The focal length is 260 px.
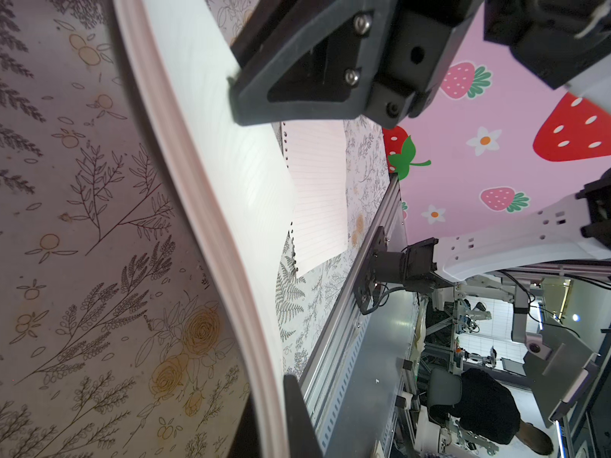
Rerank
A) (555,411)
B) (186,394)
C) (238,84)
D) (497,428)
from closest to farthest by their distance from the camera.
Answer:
1. (238,84)
2. (186,394)
3. (555,411)
4. (497,428)

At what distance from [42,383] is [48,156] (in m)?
0.112

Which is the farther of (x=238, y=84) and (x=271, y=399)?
(x=238, y=84)

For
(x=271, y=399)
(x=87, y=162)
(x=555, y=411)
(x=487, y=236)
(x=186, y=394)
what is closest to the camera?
(x=271, y=399)

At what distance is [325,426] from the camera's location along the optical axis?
379 millimetres

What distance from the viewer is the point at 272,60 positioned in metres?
0.089

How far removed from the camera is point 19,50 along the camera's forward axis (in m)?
0.115

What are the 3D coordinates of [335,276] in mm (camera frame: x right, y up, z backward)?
(44, -72, -409)

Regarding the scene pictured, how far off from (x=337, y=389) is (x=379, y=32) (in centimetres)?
44.0

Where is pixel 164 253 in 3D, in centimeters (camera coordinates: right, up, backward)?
(-10.2, -1.7, -17.6)

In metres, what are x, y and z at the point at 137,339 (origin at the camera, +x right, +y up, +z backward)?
(-0.113, -0.070, -0.160)

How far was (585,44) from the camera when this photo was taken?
152 millimetres

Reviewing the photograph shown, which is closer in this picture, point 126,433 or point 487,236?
point 126,433

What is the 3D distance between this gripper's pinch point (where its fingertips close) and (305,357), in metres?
0.268

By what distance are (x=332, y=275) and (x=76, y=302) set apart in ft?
1.051

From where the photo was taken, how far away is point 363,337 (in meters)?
0.498

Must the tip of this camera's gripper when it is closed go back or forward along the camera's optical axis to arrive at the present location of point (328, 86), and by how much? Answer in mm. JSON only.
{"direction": "forward", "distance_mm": 21}

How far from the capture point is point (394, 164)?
0.710 m

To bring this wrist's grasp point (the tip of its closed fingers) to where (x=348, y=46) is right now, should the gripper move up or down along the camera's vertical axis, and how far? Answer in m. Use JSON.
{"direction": "up", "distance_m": 0.121}

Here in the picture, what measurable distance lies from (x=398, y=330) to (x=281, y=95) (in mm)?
741

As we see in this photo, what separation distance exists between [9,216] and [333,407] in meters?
0.437

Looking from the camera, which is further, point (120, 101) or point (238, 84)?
point (120, 101)

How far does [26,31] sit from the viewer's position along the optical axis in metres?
0.117

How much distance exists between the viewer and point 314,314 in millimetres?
359

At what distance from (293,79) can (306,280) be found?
0.264 meters

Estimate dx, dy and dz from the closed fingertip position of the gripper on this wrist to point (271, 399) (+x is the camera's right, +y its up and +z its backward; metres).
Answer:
(0.000, 0.015, 0.032)

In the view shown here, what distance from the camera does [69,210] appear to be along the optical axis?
0.130 m
